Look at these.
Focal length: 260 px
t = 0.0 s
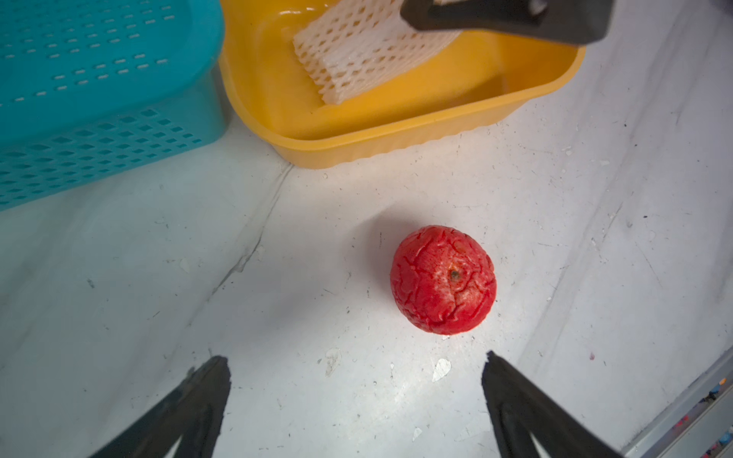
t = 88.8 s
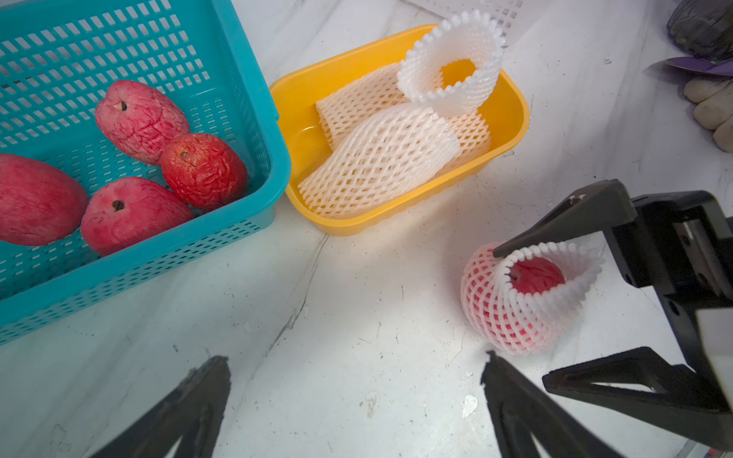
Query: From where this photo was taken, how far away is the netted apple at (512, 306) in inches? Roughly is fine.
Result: 7in
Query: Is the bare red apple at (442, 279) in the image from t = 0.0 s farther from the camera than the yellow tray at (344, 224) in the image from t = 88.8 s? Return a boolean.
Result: False
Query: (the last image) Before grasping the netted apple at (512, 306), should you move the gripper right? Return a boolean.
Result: True
